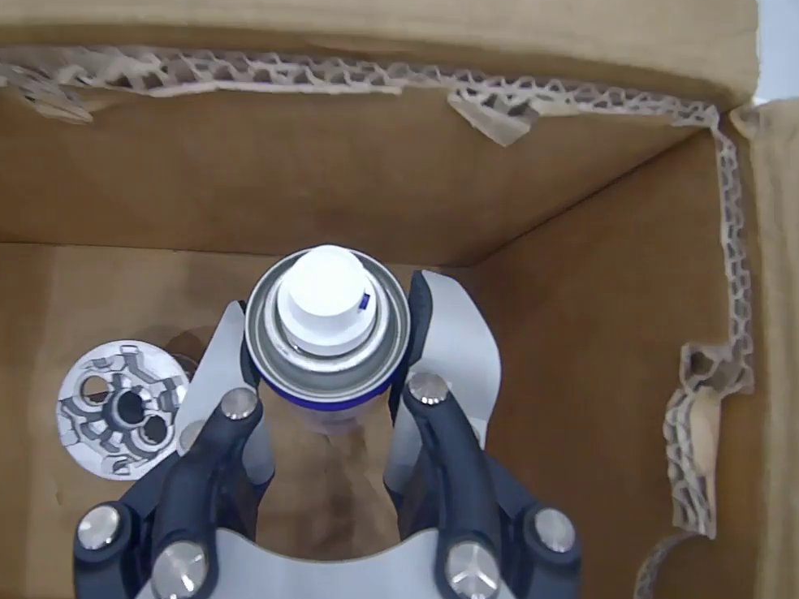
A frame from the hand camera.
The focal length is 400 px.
Across, is the spray can bigger than 2.5cm? Reply YES or NO. Answer: YES
camera to the brown cardboard box near (581, 234) distance pls Answer: about 13.2cm
How far are the brown cardboard box near (581, 234) and the spray can near (329, 317) from each other? Answer: about 10.0cm
